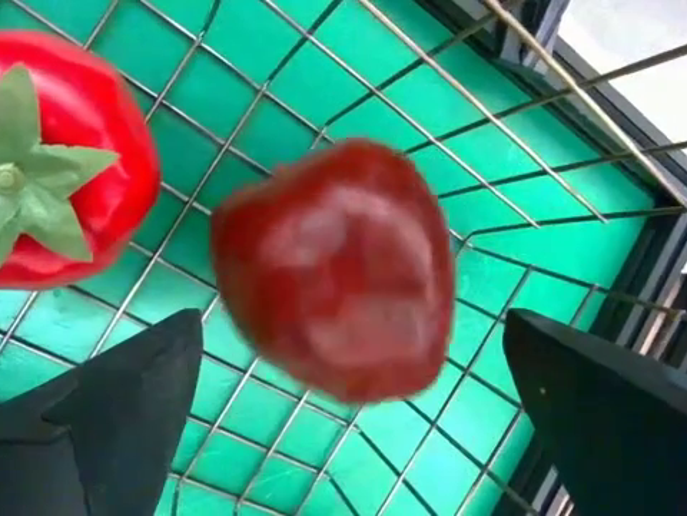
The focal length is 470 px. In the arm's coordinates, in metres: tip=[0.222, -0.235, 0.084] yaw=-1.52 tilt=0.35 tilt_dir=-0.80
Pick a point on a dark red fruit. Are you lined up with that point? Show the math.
Dark red fruit: pixel (337, 288)
Going straight down, the gripper lands at: (338, 311)
Offset right in the image ≈ 0.000 m
Offset up in the image ≈ 0.006 m
Image right, in the arm's axes = (cos(yaw), sin(yaw)) = (cos(-1.52), sin(-1.52)) = (0.051, -0.999)
Image up, in the arm's axes = (-sin(yaw), cos(yaw)) = (0.999, 0.051)
Move = offset right × image right + offset up × image up = 0.000 × (0.051, -0.999) + 0.006 × (0.999, 0.051) = (0.006, 0.000) m
Goal = tip + move = (0.222, -0.235) + (0.006, 0.000) = (0.228, -0.235) m
Distance to move = √(0.006² + 0.000²) = 0.006 m
Lined up (within 0.02 m)? 0.006 < 0.02, so yes
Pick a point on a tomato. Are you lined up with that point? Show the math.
Tomato: pixel (2, 159)
Going straight down, the gripper lands at: (338, 311)
Offset right in the image ≈ -0.079 m
Offset up in the image ≈ 0.040 m
Image right, in the arm's axes = (cos(yaw), sin(yaw)) = (cos(-1.52), sin(-1.52)) = (0.051, -0.999)
Image up, in the arm's axes = (-sin(yaw), cos(yaw)) = (0.999, 0.051)
Move = offset right × image right + offset up × image up = -0.079 × (0.051, -0.999) + 0.040 × (0.999, 0.051) = (0.036, 0.081) m
Goal = tip + move = (0.222, -0.235) + (0.036, 0.081) = (0.258, -0.154) m
Distance to move = √(0.036² + 0.081²) = 0.089 m
Lined up (within 0.02 m)? 0.089 ≥ 0.02, so no
